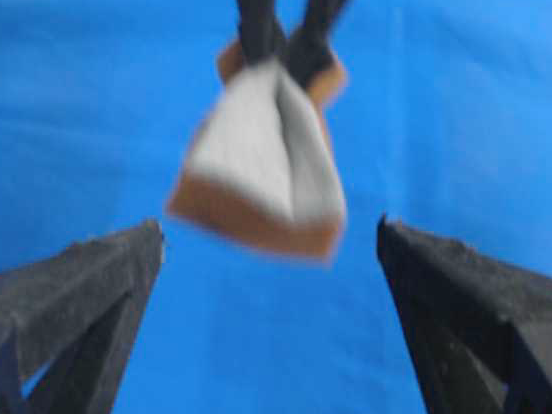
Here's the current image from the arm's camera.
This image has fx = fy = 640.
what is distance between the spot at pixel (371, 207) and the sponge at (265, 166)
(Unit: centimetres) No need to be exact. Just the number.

20

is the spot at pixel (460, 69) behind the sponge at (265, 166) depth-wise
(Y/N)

Y.

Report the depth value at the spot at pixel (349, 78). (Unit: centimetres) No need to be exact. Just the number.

41

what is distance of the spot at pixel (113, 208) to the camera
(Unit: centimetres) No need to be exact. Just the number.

35

